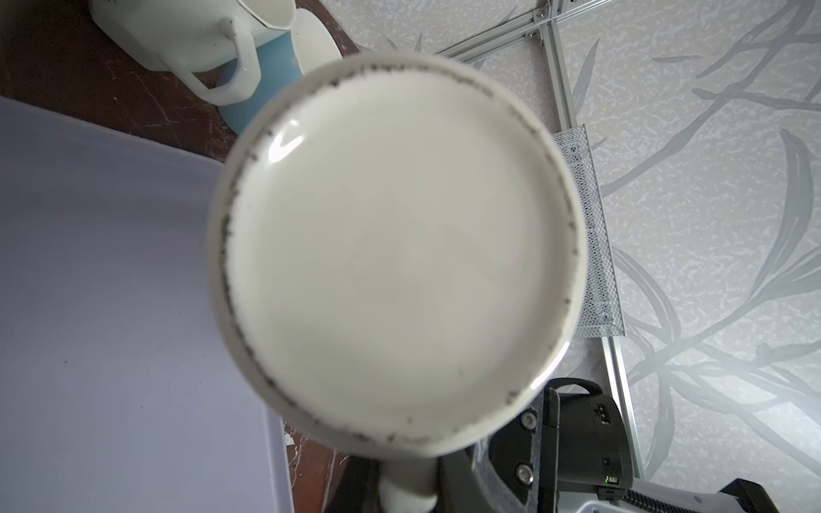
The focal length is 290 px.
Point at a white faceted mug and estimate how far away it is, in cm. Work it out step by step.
Position in the image: (360, 189)
Endpoints: (251, 123), (542, 387)
Apparent span = sqrt((542 - 251)**2 + (387 - 123)**2) = 393 px
Real span ~ 7.6 cm
Distance from the camera = focal length * real span / apparent span = 290 * 7.6 / 393 = 5.6 cm
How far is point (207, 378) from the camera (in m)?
0.216
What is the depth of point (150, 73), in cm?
21.8
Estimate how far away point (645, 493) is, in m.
0.249
